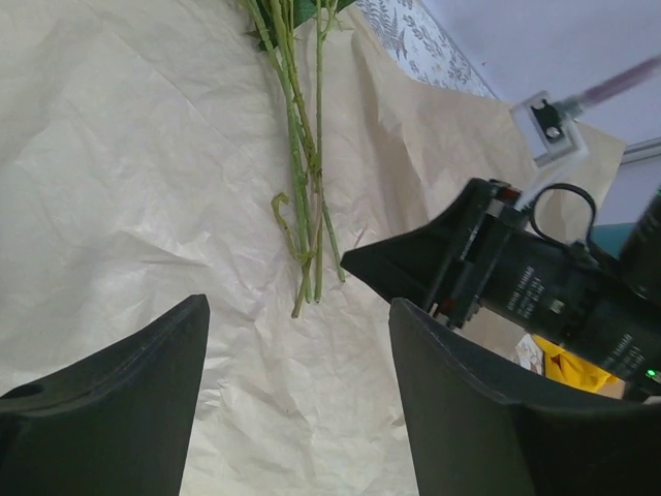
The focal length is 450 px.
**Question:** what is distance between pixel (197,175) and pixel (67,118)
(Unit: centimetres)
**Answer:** 9.4

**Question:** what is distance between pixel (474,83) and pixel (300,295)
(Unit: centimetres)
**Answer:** 54.2

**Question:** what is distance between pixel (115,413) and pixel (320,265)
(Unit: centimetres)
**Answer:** 33.7

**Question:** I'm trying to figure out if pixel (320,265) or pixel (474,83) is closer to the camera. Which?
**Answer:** pixel (320,265)

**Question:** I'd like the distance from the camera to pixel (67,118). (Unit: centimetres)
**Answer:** 27.0

